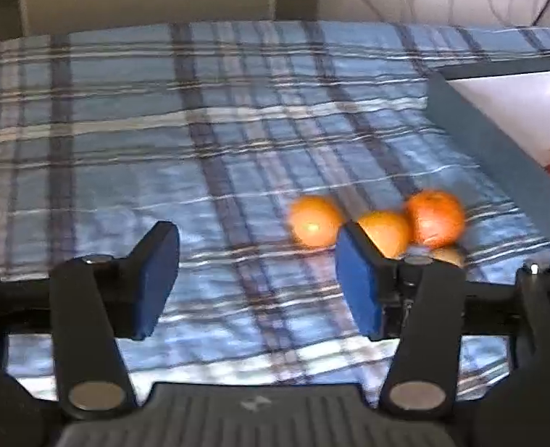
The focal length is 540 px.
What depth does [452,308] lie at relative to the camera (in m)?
0.088

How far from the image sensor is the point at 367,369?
0.268m

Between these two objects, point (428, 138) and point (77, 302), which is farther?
point (428, 138)

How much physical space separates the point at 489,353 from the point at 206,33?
34.6 centimetres

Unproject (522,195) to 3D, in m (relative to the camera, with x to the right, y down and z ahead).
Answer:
(0.173, -0.013, 0.355)

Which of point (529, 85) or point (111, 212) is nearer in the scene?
point (111, 212)

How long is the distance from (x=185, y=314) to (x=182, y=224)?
67 millimetres

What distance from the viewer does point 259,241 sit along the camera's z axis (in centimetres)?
32.5

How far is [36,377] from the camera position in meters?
0.241

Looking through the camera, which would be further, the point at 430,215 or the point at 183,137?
the point at 183,137

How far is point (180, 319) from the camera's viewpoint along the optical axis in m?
0.280

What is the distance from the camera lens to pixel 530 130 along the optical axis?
43.3 cm

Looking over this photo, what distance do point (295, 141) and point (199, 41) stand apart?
132mm

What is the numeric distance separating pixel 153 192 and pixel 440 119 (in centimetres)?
23.8

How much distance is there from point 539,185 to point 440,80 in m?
0.129

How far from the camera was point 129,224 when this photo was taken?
0.324 m

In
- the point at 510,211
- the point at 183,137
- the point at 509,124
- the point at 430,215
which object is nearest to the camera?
the point at 430,215

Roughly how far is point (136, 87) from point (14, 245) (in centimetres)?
17.8

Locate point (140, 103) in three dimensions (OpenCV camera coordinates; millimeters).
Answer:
(-106, -92, 409)

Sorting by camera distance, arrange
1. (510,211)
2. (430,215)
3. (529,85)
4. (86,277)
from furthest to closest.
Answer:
(529,85)
(510,211)
(430,215)
(86,277)

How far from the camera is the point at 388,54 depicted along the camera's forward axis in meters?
0.501

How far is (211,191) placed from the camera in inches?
13.91

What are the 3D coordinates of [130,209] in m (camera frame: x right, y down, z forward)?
(-0.090, -0.007, 0.333)
